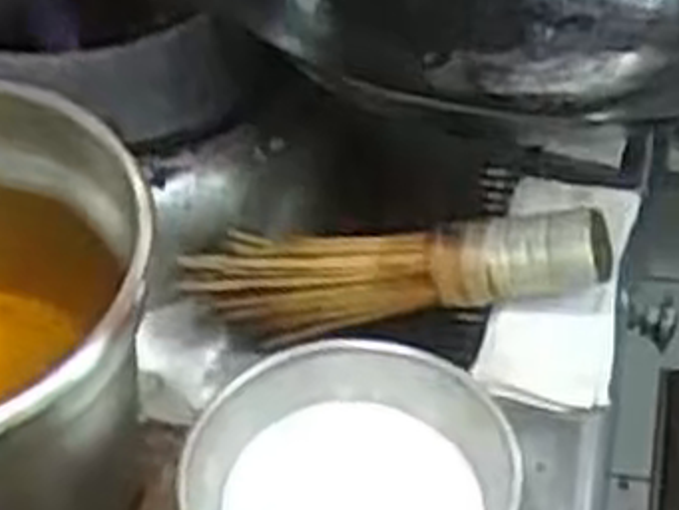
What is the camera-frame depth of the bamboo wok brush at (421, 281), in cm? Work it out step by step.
Opposite edges: (179, 289), (614, 256)
Actual span across the line of sight ≈ 26.9 cm
Span in pixels = √((614 - 179)² + (289 - 256)²) = 436 px
Focal length ≈ 1530 px
Depth = focal length × actual span / span in pixels = 1530 × 26.9 / 436 = 94.4 cm
